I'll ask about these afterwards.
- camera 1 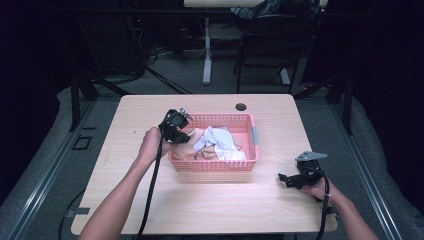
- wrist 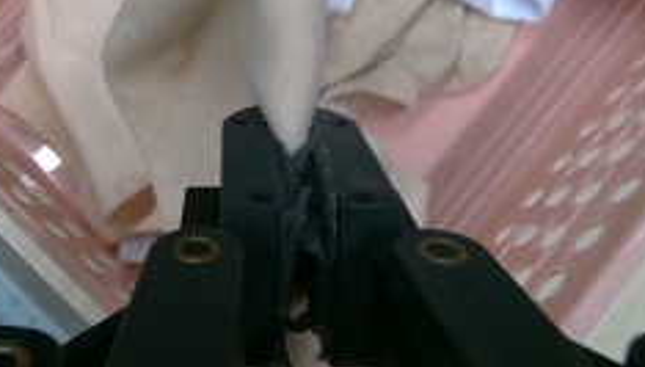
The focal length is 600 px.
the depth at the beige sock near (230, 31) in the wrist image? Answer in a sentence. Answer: The beige sock near (230, 31) in the wrist image lies at roughly 12.7 centimeters from the camera.
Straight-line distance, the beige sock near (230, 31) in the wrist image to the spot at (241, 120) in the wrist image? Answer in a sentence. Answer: The estimated distance from the spot at (241, 120) in the wrist image to the beige sock near (230, 31) in the wrist image is 2.4 centimeters.
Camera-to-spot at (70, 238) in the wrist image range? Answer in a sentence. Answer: Seen from the camera, the spot at (70, 238) in the wrist image lies at a depth of 17.8 centimeters.
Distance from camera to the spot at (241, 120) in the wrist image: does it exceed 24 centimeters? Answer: nope
